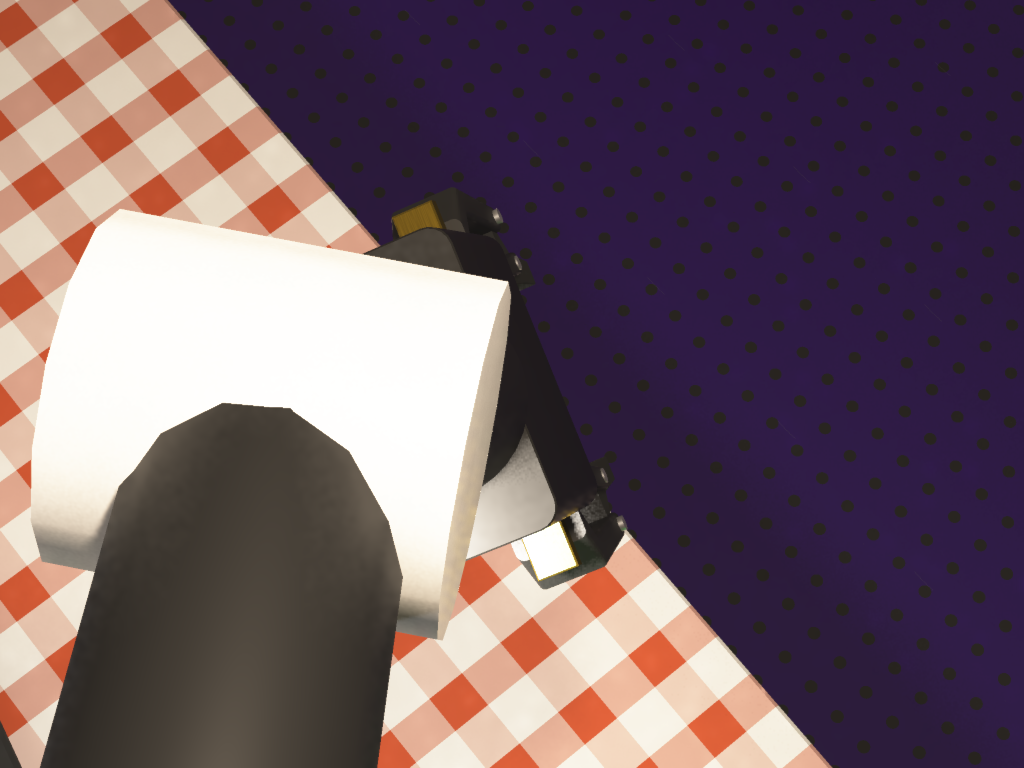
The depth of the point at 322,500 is 14 inches.
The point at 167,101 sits 43 inches from the camera.
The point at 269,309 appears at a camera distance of 15 inches.
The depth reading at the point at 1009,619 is 77 inches.
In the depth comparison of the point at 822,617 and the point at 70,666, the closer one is the point at 70,666.
